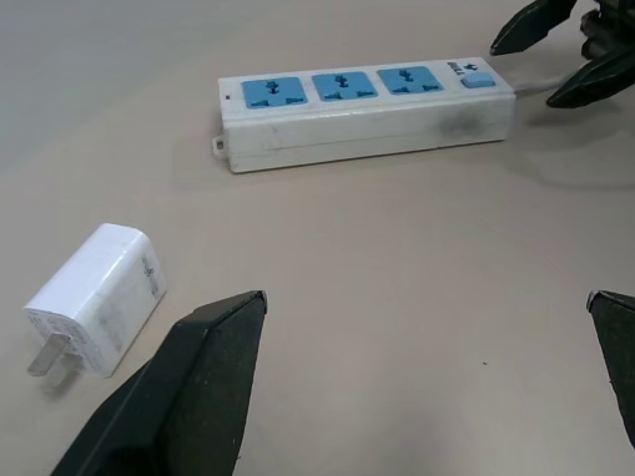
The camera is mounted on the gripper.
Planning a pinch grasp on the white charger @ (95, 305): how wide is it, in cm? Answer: 3.7 centimeters
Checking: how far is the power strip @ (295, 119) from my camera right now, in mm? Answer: 272 millimeters
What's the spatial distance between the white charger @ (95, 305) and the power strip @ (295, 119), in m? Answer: 0.151 meters
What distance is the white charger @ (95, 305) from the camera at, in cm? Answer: 16.8 centimeters
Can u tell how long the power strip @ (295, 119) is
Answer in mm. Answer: 170 millimeters
